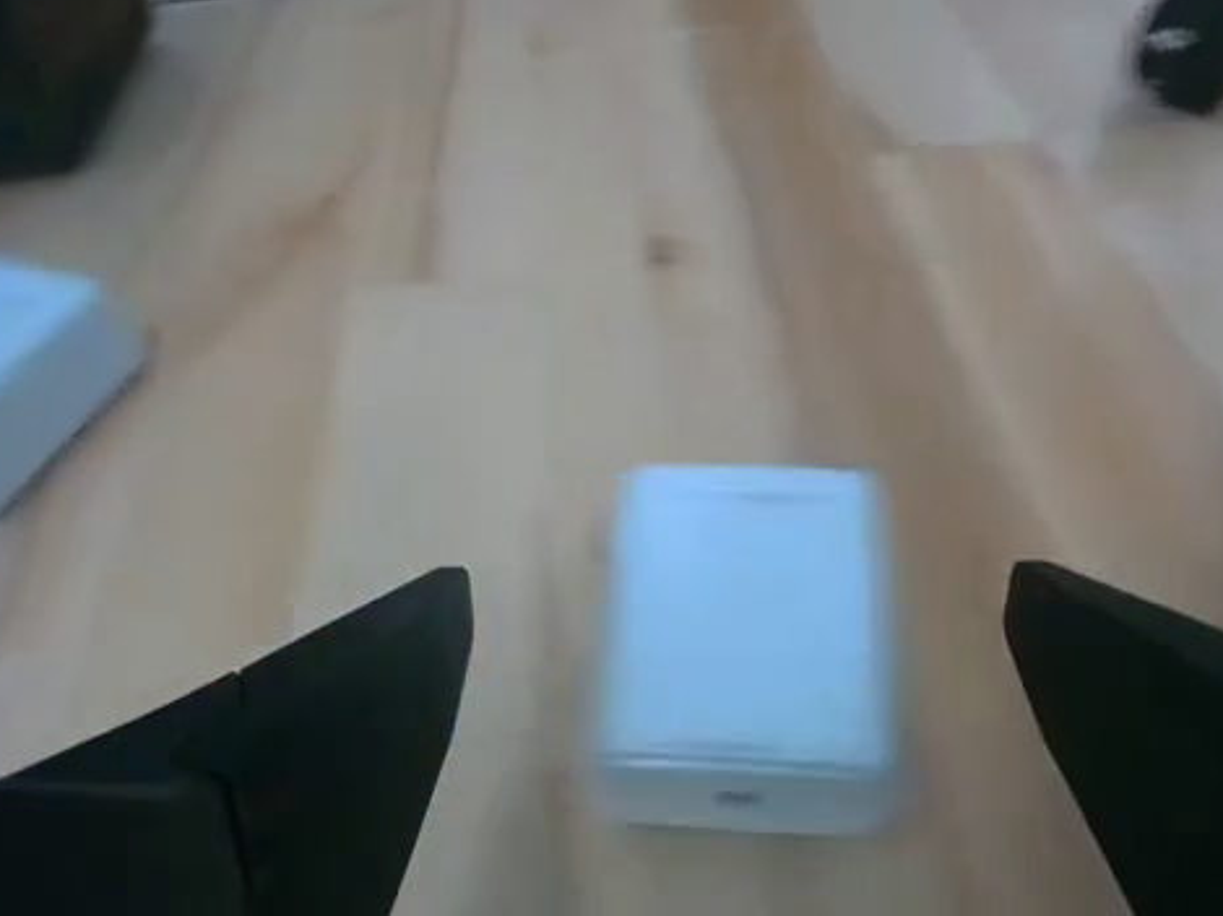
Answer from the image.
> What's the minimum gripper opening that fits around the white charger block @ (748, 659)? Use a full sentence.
A grasp on the white charger block @ (748, 659) requires a jaw opening of about 4 cm.
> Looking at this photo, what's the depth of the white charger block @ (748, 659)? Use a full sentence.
From the viewpoint of this photo, the white charger block @ (748, 659) is 10 cm away.
